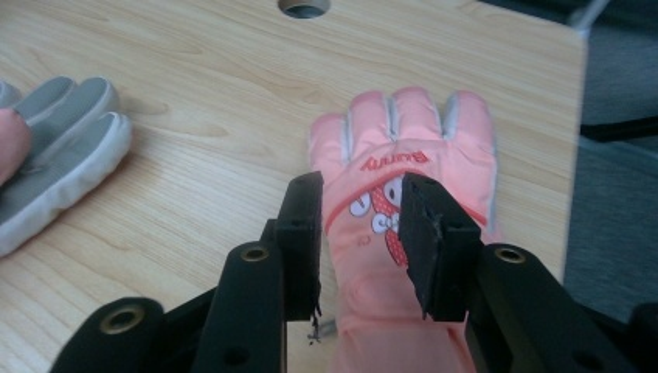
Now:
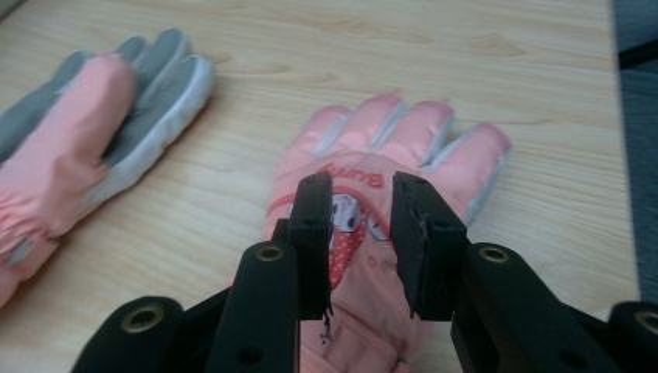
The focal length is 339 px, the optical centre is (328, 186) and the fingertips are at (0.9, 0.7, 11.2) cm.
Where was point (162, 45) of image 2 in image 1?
[84, 94]
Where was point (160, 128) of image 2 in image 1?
[52, 193]
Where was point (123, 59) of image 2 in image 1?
[16, 115]
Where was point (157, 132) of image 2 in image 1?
[47, 198]
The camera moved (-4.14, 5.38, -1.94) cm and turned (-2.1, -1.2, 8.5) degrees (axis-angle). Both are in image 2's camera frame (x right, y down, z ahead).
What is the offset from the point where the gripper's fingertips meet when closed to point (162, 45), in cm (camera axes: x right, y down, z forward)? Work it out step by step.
Same point in image 1: (84, 94)
Lens distortion: small
With the camera's turn undone = (84, 94) rotated by (2.1, 1.2, -8.5) degrees = (81, 119)
Disparity in x = 81 - 162 = -81 px
Pixels from centre = 81 - 328 = -247 px
Depth = (focal length · move right - pixels from centre · move ahead) / disparity = (339 · (-4.14) - (-247) · (-1.94)) / (-81) = (-1403.46 - 479.18) / (-81) = -1882.64 / (-81) = 23.2 cm
Right of the camera = (x - centre x) · depth / focal length = (162 - 328) · 23.2 / 339 = -11.4 cm
Down from the camera = (y - centre y) · depth / focal length = (45 - 186) · 23.2 / 339 = -9.6 cm
Offset = (right, down, depth) - fingertips = (-11.4, -9.6, 23.2) - (0.9, 0.7, 11.2) = (-12.3, -10.3, 12.0) cm
Would the fingertips close on that exact spot? no
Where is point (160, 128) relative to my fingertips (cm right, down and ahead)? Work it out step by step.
Same point in image 1: (52, 193)
Lens distortion: small
With the camera's turn undone = (52, 193) rotated by (2.1, 1.2, -8.5) degrees = (67, 220)
Disparity in x = 67 - 160 = -93 px
Pixels from centre = 67 - 328 = -261 px
Depth = (focal length · move right - pixels from centre · move ahead) / disparity = (339 · (-4.14) - (-261) · (-1.94)) / (-93) = (-1403.46 - 506.34) / (-93) = -1909.8 / (-93) = 20.5 cm
Right of the camera = (x - centre x) · depth / focal length = (160 - 328) · 20.5 / 339 = -10.2 cm
Down from the camera = (y - centre y) · depth / focal length = (128 - 186) · 20.5 / 339 = -3.5 cm
Offset = (right, down, depth) - fingertips = (-10.2, -3.5, 20.5) - (0.9, 0.7, 11.2) = (-11.1, -4.2, 9.3) cm
Would the fingertips close on that exact spot? no
